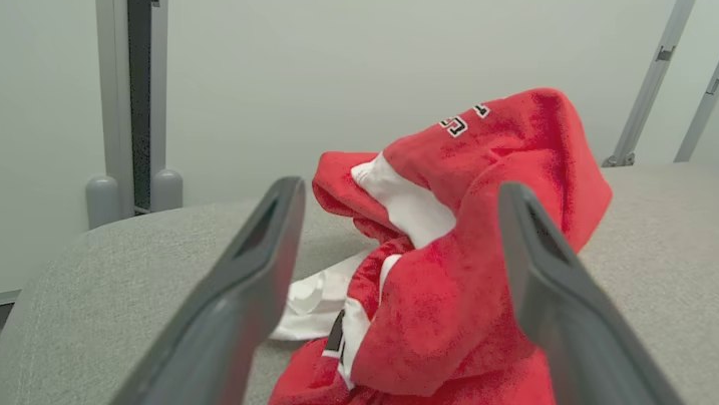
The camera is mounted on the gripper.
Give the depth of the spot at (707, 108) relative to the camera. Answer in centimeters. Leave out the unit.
102.6

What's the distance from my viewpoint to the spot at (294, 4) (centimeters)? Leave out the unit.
65.5

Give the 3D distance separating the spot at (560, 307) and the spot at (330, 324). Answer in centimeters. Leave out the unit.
20.4

